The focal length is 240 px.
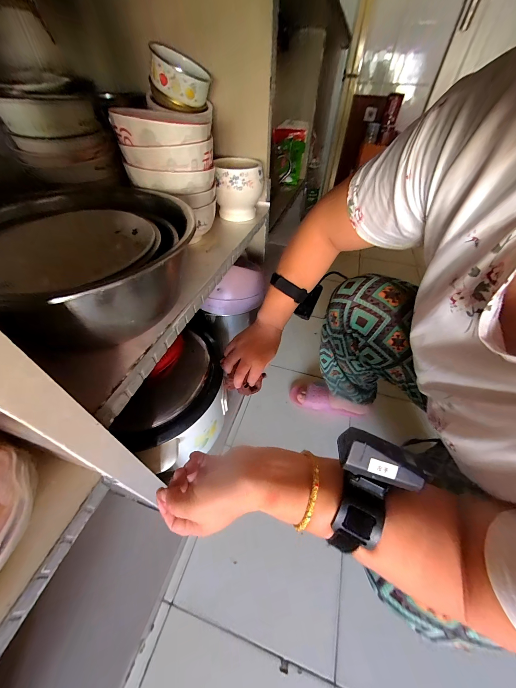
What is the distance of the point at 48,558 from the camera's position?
21.9 centimetres

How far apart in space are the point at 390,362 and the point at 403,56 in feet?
7.983

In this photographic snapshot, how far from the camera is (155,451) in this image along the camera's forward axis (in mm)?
387

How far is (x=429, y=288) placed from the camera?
0.253 meters

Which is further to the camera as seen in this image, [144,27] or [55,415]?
[144,27]

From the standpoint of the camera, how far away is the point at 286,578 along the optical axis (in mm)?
489

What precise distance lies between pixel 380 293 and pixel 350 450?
25.3 centimetres

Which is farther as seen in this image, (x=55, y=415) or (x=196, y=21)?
(x=196, y=21)

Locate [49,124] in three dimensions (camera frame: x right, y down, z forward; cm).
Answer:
(-27.1, -28.6, 31.4)

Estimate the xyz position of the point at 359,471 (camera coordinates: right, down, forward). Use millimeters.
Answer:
(88, 110, 208)

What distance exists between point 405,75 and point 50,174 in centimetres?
256.3

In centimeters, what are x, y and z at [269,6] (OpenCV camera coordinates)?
(2.0, -58.8, 42.0)

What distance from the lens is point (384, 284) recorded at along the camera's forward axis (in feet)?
1.211

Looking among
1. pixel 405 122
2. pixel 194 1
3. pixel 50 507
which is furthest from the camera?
pixel 405 122

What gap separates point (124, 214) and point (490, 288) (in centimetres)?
42.2

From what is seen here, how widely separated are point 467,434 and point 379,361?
21.5 cm

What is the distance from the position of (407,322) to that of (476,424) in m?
0.212

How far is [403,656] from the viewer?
16.28 inches

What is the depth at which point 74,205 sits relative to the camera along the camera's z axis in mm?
340

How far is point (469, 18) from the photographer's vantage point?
1344mm

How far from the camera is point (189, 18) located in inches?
17.98

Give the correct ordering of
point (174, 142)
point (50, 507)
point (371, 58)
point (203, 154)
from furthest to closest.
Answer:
point (371, 58) > point (203, 154) > point (174, 142) > point (50, 507)
